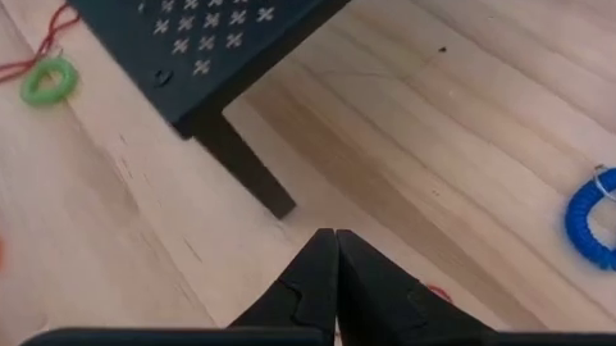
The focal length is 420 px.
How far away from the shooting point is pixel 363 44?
312 mm

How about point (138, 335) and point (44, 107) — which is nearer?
point (138, 335)

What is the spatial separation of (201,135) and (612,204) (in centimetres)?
22.4

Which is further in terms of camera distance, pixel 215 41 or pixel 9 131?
pixel 9 131

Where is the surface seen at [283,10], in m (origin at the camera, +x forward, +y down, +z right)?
(0.157, -0.061, -0.009)

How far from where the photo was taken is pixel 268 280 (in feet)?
0.840

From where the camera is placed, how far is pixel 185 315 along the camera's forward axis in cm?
25.8

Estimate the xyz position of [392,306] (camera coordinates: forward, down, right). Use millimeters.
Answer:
(65, 21, 13)

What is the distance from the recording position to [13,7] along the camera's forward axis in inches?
16.86

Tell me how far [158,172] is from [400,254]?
18.3 centimetres

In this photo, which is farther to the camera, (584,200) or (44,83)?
(44,83)

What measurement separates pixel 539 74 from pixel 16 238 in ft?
1.291

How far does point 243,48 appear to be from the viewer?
6.04 inches

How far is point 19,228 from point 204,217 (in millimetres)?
154

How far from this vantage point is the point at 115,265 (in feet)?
0.926

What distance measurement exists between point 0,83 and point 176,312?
0.298 meters

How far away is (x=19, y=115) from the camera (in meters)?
0.362

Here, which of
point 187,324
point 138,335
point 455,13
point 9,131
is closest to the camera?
point 138,335

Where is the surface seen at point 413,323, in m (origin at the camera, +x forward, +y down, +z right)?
(0.060, 0.022, 0.015)

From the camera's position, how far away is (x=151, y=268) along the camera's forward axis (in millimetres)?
276

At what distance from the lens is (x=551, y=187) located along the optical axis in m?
0.242

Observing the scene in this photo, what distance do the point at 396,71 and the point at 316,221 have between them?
122 millimetres

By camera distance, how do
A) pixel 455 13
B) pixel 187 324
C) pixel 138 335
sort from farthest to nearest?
pixel 455 13
pixel 187 324
pixel 138 335
